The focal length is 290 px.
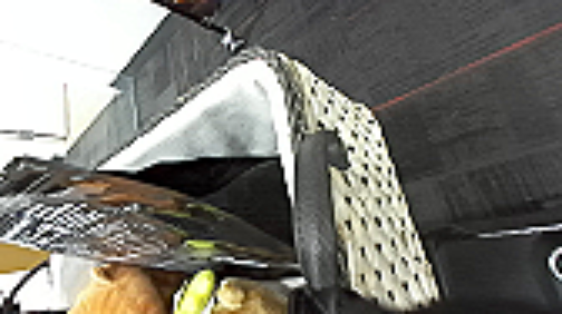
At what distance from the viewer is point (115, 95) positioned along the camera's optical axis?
2.21 metres

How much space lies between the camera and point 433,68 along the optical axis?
78.1 centimetres

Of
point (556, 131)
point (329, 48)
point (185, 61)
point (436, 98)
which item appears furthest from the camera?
point (185, 61)

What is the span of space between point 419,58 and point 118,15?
156.1cm

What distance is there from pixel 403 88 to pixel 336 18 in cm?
35.7

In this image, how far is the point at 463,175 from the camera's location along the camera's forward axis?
28.41 inches

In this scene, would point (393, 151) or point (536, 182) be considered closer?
point (536, 182)

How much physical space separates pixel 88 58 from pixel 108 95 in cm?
48.1

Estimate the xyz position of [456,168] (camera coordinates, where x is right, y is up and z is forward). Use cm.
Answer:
(46.2, -2.3, 73.1)

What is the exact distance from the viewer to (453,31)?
29.75 inches

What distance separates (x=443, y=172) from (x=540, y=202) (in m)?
0.20

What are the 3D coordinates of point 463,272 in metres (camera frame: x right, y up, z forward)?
(0.317, -0.188, 0.483)

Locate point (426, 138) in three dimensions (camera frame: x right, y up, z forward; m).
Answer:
(0.412, 0.057, 0.782)

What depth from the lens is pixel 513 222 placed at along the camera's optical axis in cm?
50.1

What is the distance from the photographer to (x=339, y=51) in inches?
38.27

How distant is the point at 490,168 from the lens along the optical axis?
0.69 meters

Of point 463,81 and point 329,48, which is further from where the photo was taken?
point 329,48

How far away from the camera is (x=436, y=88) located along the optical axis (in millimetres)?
773

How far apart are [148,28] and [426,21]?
1502mm

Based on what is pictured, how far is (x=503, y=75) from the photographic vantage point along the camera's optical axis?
26.80 inches

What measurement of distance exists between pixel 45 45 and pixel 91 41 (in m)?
0.25

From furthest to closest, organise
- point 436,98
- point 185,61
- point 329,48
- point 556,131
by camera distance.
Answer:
point 185,61, point 329,48, point 436,98, point 556,131

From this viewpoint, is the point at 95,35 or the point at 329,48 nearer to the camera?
the point at 329,48
